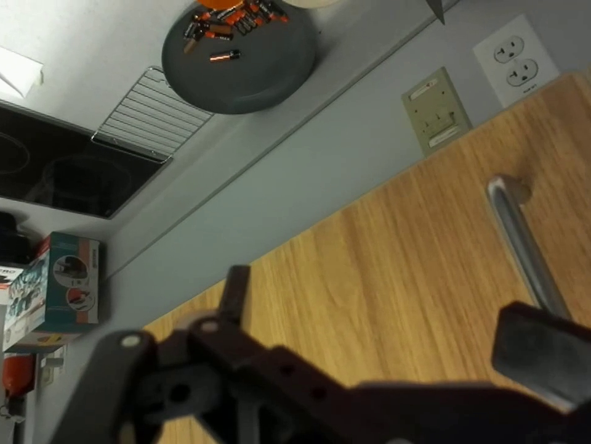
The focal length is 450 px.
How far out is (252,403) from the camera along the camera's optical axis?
0.09 metres

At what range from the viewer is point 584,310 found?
0.527ft

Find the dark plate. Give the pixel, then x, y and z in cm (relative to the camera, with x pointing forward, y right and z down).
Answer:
[257, 87], at (81.9, -6.9, -24.5)

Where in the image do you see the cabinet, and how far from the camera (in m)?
[343, 272], 0.236 m

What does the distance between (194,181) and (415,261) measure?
86.9 centimetres

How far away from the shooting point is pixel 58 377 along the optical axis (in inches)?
54.10

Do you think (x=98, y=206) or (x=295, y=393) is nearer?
(x=295, y=393)

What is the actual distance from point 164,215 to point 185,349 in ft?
3.35

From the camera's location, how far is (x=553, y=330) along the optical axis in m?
0.13

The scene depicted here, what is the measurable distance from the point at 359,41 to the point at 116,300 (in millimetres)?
883

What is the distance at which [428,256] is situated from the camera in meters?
0.20

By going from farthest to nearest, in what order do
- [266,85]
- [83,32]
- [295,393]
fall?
1. [266,85]
2. [83,32]
3. [295,393]

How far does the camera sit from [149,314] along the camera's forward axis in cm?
106.6

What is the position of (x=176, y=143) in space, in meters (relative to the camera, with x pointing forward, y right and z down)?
(0.964, -0.256, -0.168)

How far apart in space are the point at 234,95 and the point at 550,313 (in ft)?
2.49

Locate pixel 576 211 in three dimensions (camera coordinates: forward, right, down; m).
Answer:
(0.168, 0.103, -0.004)

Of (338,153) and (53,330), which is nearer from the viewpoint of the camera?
(338,153)

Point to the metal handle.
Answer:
(518, 230)

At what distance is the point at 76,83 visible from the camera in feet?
2.52

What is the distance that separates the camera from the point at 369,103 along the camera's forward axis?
28.49 inches
